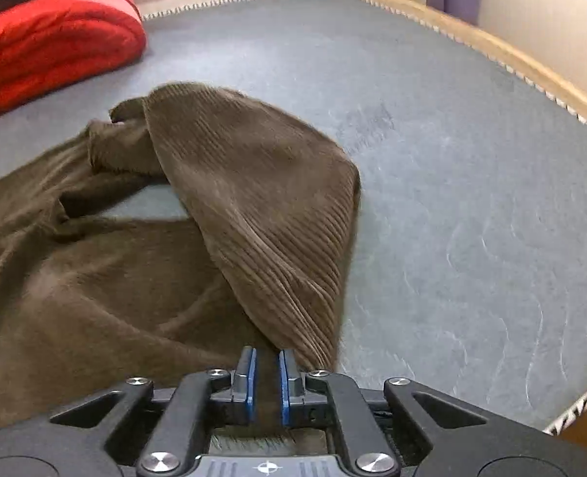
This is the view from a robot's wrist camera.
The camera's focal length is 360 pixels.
Is the point at (455, 81) in excess of 100 cm from the lens?
Answer: No.
Any grey mat in view?
Answer: Yes.
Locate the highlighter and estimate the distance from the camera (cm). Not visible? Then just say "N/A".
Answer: N/A
What's the distance to the point at (534, 64) from the camera position?
Answer: Roughly 67.7 cm.
